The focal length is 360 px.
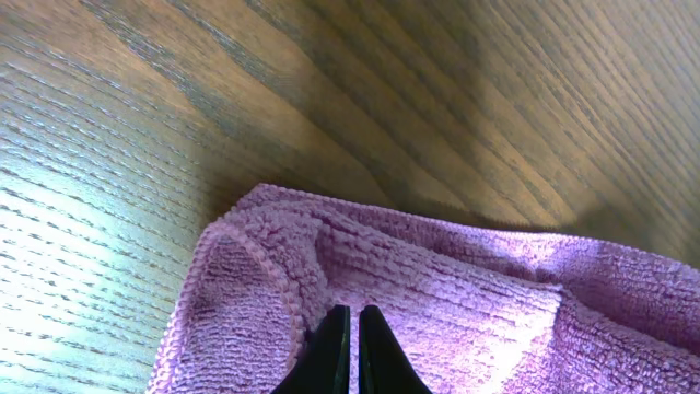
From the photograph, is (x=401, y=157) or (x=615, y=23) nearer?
(x=401, y=157)

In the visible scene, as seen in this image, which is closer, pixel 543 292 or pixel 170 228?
pixel 170 228

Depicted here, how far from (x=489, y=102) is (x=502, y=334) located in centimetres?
9.8

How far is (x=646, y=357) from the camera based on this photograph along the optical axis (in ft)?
0.431

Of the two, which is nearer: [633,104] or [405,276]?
[405,276]

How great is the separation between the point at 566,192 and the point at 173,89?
0.578 ft

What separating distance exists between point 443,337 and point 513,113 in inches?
3.88

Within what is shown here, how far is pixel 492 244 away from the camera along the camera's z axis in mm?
156

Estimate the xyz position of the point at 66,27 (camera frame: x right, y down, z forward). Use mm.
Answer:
(-74, -44, 91)

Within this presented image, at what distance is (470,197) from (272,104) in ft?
0.296

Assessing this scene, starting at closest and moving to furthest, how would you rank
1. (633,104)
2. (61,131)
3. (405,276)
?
(61,131) < (405,276) < (633,104)

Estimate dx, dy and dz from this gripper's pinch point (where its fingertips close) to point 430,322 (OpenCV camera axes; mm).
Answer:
(30, 14, 39)

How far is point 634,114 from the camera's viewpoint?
0.610 ft

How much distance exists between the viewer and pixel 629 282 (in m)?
0.150

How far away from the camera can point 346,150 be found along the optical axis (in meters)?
0.126

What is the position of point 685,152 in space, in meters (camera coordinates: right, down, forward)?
(0.199, -0.027, 0.211)

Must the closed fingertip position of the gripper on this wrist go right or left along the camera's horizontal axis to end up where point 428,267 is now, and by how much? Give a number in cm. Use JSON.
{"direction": "right", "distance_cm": 2.8}

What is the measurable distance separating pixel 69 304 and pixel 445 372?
0.135 metres

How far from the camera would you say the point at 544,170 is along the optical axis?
167 millimetres

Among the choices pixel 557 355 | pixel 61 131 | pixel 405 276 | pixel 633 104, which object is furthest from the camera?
pixel 633 104

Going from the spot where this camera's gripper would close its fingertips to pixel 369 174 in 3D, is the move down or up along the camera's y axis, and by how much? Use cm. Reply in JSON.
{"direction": "up", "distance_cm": 4.2}

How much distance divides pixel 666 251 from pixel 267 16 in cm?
26.7

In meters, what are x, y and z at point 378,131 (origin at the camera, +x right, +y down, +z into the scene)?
(0.009, -0.024, 0.130)

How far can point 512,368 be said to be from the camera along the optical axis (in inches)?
6.42

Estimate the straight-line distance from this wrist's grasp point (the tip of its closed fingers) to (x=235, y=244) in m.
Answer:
0.038

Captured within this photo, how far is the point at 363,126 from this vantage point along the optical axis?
0.127m

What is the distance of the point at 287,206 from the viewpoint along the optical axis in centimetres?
11.5
